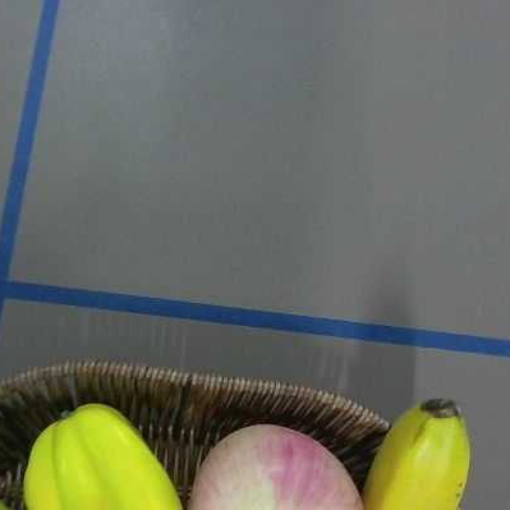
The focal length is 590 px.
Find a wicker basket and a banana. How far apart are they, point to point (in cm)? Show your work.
Wicker basket: pixel (183, 410), depth ≈ 32.1 cm
Banana: pixel (421, 462), depth ≈ 25.8 cm
Gap in the image plane ≈ 10.3 cm
Depth gap = 32.1 − 25.8 = 6.3 cm
Distance = √(gap in the image plane² + depth gap²) = √(10.3² + 6.3²) = 12.1 cm
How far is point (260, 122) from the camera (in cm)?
37.1
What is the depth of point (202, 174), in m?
0.364
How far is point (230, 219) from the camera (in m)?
0.360
